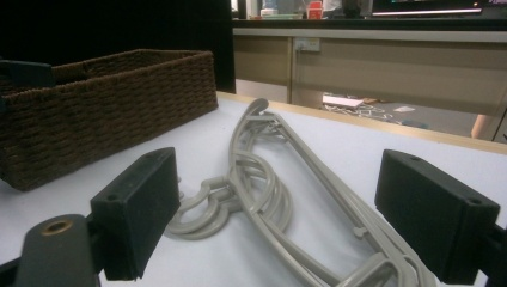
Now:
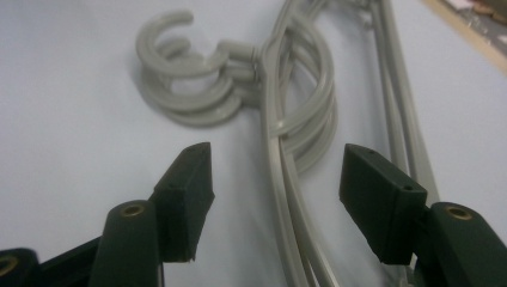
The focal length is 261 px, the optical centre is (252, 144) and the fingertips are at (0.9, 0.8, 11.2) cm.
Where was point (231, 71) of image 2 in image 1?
[214, 194]
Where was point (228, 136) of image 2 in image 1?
[229, 234]
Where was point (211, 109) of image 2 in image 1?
[209, 224]
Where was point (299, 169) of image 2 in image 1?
[280, 228]
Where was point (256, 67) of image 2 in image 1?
[228, 186]
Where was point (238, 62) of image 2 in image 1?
[217, 189]
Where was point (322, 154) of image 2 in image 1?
[290, 217]
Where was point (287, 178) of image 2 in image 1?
[273, 232]
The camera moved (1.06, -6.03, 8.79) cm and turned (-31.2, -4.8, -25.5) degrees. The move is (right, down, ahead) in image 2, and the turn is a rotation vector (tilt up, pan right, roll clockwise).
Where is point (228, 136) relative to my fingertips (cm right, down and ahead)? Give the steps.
Same point in image 1: (229, 234)
Lens distortion: small
With the camera's turn undone = (229, 234) rotated by (31.2, 4.8, 25.5) degrees = (247, 79)
Disparity in y = 79 − 136 = -57 px
Pixels from centre = 79 − 144 = -65 px
Depth = (focal length × move down − pixels from centre × move ahead) / disparity = (261 × (-6.03) − (-65) × 8.79) / (-57) = (-1573.83 − (-571.35)) / (-57) = -1002.48 / (-57) = 17.6 cm
Right of the camera = (x − centre x) × depth / focal length = (228 − 252) × 17.6 / 261 = -1.6 cm
Down from the camera = (y − centre y) × depth / focal length = (136 − 144) × 17.6 / 261 = -0.5 cm
From the fingertips = (right, down, depth) − fingertips = (-1.6, -0.5, 17.6) − (0.9, 0.8, 11.2) = (-2.5, -1.3, 6.4) cm
Between the fingers? no
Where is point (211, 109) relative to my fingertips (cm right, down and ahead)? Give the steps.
Same point in image 1: (209, 224)
Lens distortion: small
With the camera's turn undone = (209, 224) rotated by (31.2, 4.8, 25.5) degrees = (233, 61)
Disparity in y = 61 − 109 = -48 px
Pixels from centre = 61 − 144 = -83 px
Depth = (focal length × move down − pixels from centre × move ahead) / disparity = (261 × (-6.03) − (-83) × 8.79) / (-48) = (-1573.83 − (-729.57)) / (-48) = -844.26 / (-48) = 17.6 cm
Right of the camera = (x − centre x) × depth / focal length = (211 − 252) × 17.6 / 261 = -2.8 cm
Down from the camera = (y − centre y) × depth / focal length = (109 − 144) × 17.6 / 261 = -2.4 cm
From the fingertips = (right, down, depth) − fingertips = (-2.8, -2.4, 17.6) − (0.9, 0.8, 11.2) = (-3.7, -3.2, 6.4) cm
Between the fingers? no
